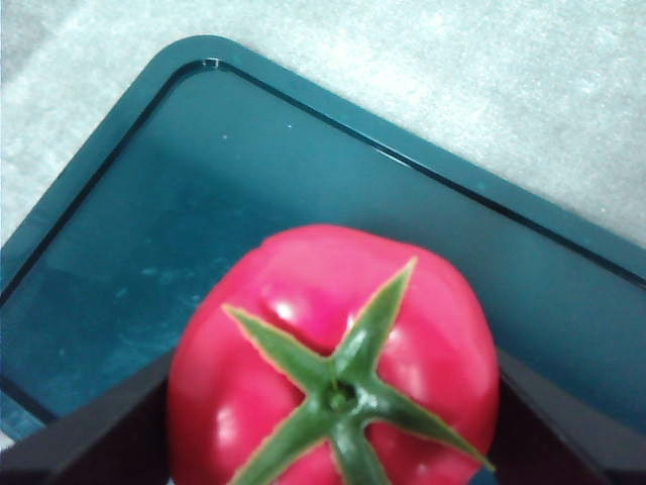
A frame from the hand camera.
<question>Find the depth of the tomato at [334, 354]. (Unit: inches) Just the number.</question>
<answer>3.4</answer>
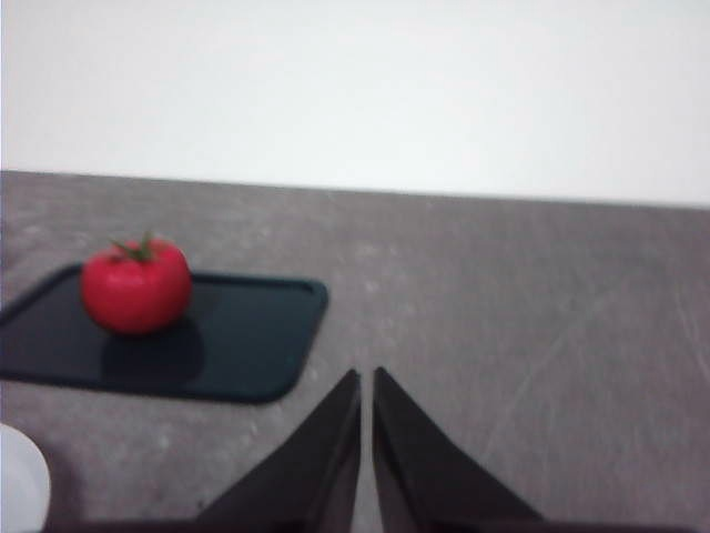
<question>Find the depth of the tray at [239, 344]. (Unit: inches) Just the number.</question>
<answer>15.4</answer>
